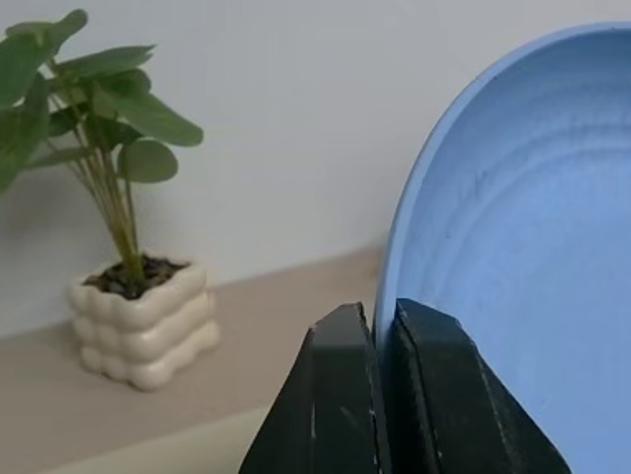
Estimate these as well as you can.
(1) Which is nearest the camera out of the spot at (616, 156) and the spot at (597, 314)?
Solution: the spot at (597, 314)
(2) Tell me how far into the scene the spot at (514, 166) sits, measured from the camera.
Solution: around 144 mm
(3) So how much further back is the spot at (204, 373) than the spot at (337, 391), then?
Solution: around 463 mm
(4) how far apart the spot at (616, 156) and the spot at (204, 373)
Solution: around 430 mm
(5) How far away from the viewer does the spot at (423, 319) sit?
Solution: around 86 mm
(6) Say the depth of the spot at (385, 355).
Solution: around 88 mm
